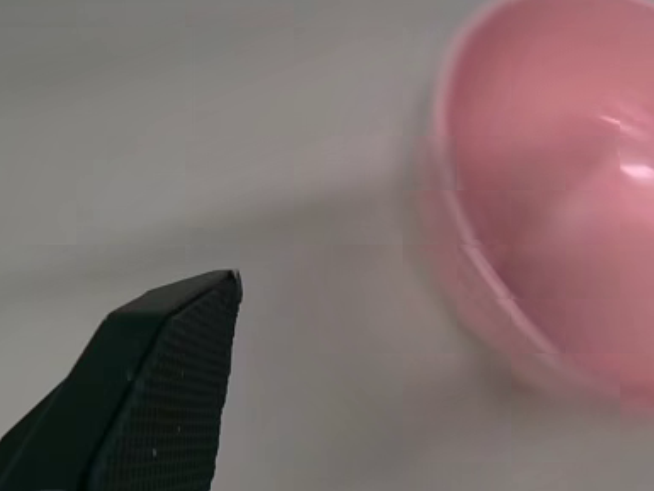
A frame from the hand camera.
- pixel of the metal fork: no metal fork in this image
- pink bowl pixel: [634, 194]
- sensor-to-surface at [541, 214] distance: 22.8 centimetres
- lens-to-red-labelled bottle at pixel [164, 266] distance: not visible
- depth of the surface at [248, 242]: 20.1 centimetres
